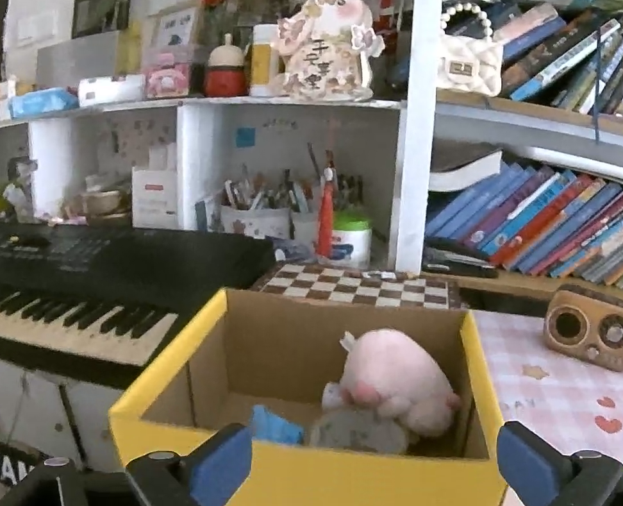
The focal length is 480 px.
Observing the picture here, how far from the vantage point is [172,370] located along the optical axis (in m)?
0.338

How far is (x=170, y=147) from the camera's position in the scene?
0.923 m

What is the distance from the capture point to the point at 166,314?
633 millimetres

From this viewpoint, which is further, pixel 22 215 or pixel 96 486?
pixel 22 215

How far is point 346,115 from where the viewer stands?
0.979m

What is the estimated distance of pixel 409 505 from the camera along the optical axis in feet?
0.773

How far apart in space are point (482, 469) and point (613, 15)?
745 mm

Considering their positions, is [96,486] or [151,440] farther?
[151,440]

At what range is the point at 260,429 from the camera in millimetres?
363

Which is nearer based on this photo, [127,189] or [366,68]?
[366,68]

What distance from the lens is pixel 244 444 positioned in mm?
122

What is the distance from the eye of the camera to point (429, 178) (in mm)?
728

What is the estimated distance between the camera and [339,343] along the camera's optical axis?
1.466ft

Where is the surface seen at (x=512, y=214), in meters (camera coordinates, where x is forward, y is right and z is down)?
(0.754, 0.334, -0.071)

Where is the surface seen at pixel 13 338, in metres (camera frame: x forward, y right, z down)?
(0.569, -0.421, 0.103)

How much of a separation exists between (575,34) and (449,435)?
25.35 inches

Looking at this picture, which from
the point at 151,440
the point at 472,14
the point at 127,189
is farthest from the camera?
the point at 127,189

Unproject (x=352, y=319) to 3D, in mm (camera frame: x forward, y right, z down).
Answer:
(438, 38, 61)

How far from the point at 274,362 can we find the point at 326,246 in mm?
332

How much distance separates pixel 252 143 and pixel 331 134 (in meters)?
0.181

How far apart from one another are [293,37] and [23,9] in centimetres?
101.7

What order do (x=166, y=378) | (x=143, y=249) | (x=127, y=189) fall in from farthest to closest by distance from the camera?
(x=127, y=189) > (x=143, y=249) > (x=166, y=378)

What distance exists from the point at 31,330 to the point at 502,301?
29.34 inches
